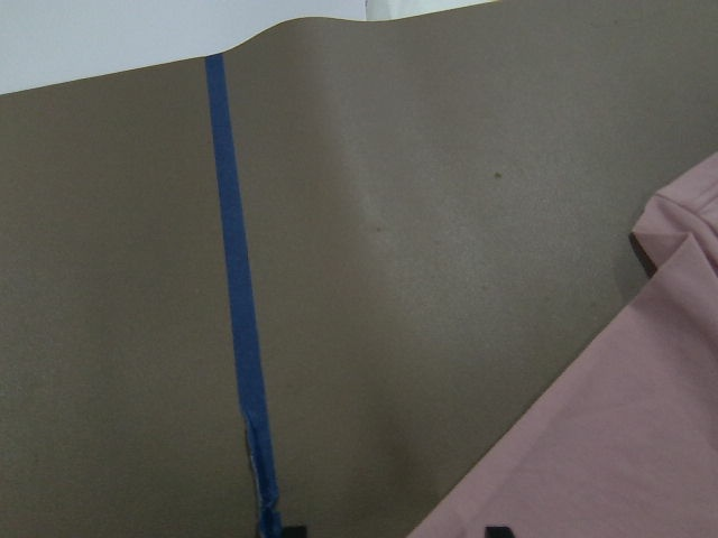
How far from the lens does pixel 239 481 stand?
182 mm

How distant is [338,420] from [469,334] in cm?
6.0

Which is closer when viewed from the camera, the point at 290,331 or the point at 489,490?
the point at 489,490

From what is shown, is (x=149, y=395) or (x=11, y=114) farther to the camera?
(x=11, y=114)

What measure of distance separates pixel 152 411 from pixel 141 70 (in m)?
0.188

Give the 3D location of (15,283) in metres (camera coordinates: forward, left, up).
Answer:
(0.226, 0.149, -0.005)

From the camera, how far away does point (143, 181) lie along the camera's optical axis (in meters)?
0.247

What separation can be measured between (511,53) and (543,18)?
0.109 ft

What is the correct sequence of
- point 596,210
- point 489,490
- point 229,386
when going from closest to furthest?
point 489,490
point 229,386
point 596,210

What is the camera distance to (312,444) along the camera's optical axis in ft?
0.611

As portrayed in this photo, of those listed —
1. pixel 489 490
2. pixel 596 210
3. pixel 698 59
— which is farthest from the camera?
pixel 698 59

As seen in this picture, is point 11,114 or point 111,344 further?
point 11,114

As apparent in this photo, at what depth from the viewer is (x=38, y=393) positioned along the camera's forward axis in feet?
0.661

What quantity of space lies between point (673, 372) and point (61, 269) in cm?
25.0

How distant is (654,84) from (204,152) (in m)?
0.223

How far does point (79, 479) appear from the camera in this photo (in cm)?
18.6

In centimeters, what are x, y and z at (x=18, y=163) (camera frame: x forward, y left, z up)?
(25.7, 16.9, 5.4)

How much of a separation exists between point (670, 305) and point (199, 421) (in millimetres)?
184

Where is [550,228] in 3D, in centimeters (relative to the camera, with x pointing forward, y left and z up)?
(22.3, -8.1, 1.9)

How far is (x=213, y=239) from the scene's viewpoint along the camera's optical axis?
22.9 cm

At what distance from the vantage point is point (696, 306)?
198 millimetres

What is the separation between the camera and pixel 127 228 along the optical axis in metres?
0.235

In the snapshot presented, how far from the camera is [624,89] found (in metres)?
0.257
